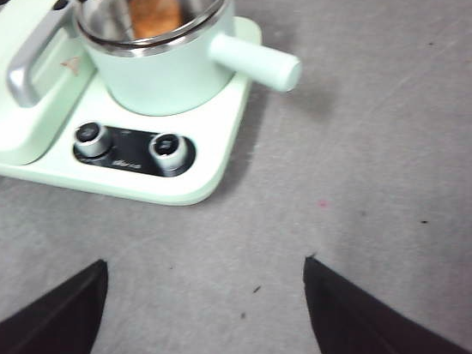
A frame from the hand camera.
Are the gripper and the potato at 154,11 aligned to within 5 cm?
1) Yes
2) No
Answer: 2
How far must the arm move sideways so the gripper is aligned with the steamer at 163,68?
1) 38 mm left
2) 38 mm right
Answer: 1
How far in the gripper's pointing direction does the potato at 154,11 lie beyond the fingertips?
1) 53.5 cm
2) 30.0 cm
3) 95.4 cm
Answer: 2
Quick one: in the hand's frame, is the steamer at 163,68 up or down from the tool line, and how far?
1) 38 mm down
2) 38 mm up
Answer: 2
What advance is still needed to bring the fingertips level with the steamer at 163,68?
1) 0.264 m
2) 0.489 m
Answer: 1
